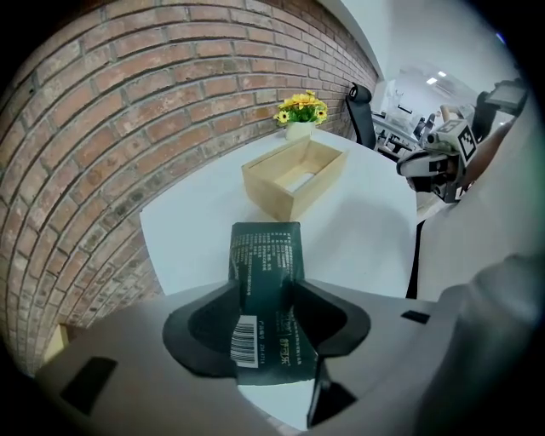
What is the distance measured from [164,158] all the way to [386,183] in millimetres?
649

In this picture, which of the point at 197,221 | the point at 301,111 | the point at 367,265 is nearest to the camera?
the point at 367,265

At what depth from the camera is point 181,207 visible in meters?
0.279

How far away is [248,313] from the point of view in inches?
3.60

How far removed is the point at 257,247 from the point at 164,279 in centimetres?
21.1

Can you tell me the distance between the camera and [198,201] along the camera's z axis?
287mm

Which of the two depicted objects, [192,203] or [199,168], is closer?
[192,203]

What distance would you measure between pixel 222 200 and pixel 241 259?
206 millimetres

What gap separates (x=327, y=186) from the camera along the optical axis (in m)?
0.278

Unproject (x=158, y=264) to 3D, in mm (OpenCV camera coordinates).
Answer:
(-222, 91, 199)

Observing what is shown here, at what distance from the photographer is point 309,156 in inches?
13.40

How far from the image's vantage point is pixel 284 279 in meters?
0.105

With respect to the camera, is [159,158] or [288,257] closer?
[288,257]

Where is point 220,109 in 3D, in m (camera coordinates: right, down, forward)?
(-0.153, -0.332, 0.308)

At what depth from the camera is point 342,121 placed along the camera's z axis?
3.290 ft

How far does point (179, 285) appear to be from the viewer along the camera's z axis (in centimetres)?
17.9

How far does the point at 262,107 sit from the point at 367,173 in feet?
1.453
